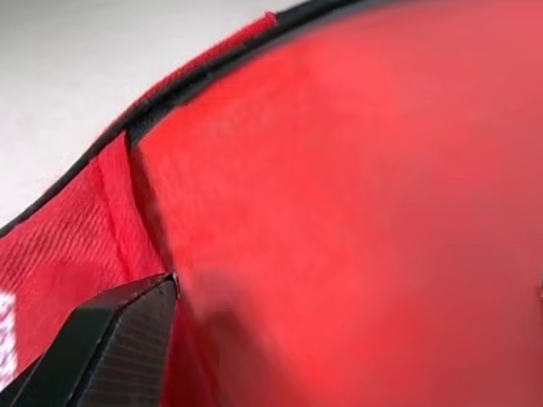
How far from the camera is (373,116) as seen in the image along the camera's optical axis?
4.97 inches

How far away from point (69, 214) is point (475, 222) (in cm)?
8.6

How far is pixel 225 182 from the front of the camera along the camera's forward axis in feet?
0.409

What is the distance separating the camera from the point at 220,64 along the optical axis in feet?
0.468

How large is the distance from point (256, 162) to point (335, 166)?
0.017m

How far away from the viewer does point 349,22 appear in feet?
0.496

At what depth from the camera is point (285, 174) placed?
123 mm

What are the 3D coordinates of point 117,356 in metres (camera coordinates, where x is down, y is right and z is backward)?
(0.020, -0.020, -0.073)

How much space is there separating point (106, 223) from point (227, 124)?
3.5 centimetres

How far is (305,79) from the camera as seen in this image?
13.6cm

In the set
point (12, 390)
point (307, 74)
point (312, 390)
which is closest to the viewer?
point (12, 390)

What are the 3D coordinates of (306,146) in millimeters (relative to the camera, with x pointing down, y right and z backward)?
(-12, 8, -125)

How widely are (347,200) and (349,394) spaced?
40 mm

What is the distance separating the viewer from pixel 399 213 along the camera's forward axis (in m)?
0.113

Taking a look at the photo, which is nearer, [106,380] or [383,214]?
[106,380]

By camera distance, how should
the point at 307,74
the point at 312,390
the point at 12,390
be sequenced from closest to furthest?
the point at 12,390 → the point at 312,390 → the point at 307,74

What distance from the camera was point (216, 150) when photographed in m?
0.129

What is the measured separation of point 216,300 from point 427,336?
0.041 metres

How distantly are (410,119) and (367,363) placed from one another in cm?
5.5

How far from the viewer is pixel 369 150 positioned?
0.400 feet

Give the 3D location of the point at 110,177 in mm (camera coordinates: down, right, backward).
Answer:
(-6, -36, -129)

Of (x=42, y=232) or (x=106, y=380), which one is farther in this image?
(x=42, y=232)
